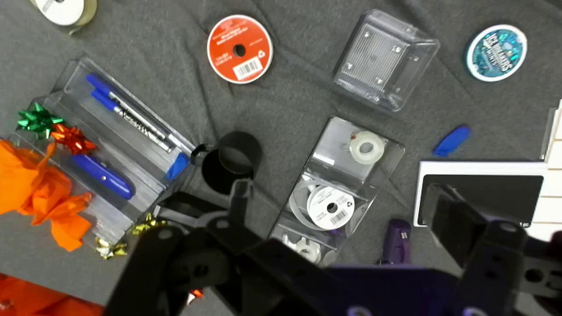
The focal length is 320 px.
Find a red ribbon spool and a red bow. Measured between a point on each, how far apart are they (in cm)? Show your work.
Red ribbon spool: at (226, 46), depth ≈ 50.0 cm
Red bow: at (72, 138), depth ≈ 53.7 cm
Gap across the image ≈ 29.7 cm
Depth gap = 53.7 - 50.0 = 3.7 cm
Distance = sqrt(gap across the image^2 + depth gap^2) = sqrt(29.7^2 + 3.7^2) = 29.9 cm
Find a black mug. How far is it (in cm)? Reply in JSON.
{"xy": [246, 146], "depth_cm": 50.8}
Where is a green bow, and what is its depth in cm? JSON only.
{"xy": [38, 121], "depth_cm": 53.1}
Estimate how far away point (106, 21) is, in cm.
51.8
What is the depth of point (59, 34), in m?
0.539
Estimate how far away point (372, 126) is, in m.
0.545
